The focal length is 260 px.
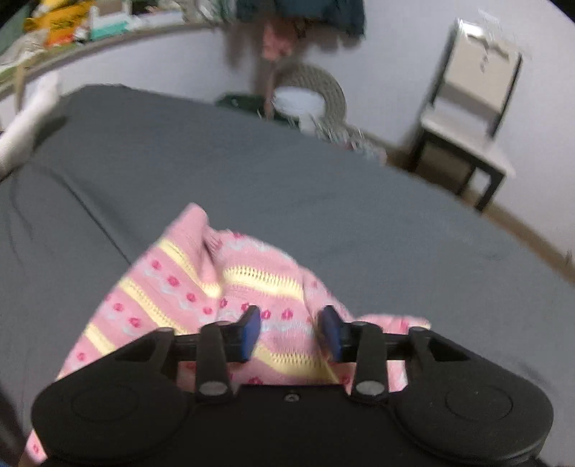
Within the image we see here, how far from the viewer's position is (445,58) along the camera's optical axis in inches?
34.92

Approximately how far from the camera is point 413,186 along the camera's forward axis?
12.64 inches

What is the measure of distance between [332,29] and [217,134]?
1.260 metres

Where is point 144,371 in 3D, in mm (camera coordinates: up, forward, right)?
(-32, 56, -38)

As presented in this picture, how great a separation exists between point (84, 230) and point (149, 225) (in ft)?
0.243

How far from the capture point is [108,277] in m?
0.177

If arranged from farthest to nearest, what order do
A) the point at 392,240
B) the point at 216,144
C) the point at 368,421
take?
the point at 216,144
the point at 392,240
the point at 368,421

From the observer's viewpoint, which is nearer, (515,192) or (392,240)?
(392,240)

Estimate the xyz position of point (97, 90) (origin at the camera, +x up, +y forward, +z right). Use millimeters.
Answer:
(425, 486, -530)

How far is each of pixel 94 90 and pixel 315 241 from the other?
75.2 centimetres

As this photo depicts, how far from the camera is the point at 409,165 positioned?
0.972 m

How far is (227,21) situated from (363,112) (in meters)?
0.874

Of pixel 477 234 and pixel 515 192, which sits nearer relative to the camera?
pixel 477 234

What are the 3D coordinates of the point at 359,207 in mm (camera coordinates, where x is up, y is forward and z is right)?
(41, 273, 69)

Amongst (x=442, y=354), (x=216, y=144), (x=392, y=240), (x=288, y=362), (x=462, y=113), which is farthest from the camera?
(x=462, y=113)

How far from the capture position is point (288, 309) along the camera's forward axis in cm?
14.1

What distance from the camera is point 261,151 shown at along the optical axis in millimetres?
318

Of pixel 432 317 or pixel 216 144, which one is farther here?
pixel 216 144

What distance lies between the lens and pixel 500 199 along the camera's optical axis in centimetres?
116.2

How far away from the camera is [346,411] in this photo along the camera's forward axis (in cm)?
5.1

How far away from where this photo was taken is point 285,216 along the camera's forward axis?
0.811 feet

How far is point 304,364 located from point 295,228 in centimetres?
13.6

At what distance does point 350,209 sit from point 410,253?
7.5 cm
